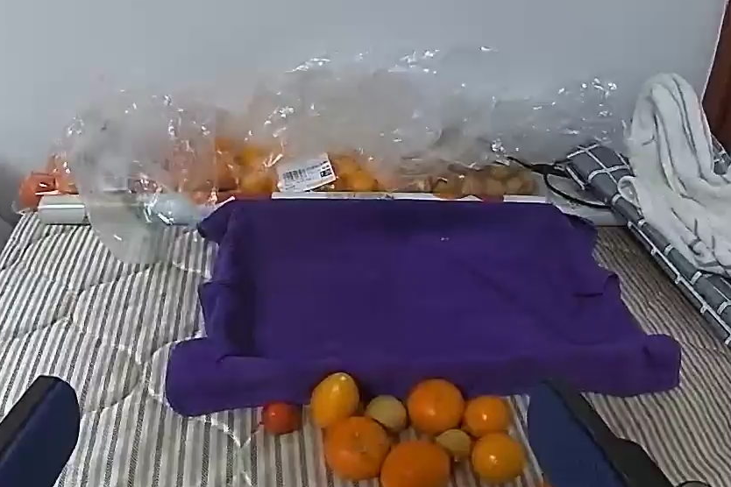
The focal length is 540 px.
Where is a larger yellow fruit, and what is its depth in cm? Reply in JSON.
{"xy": [336, 395], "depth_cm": 33.2}
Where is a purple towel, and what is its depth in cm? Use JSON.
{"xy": [393, 292], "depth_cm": 45.5}
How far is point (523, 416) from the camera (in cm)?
35.2
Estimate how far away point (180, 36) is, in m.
0.57
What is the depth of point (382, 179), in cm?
56.8
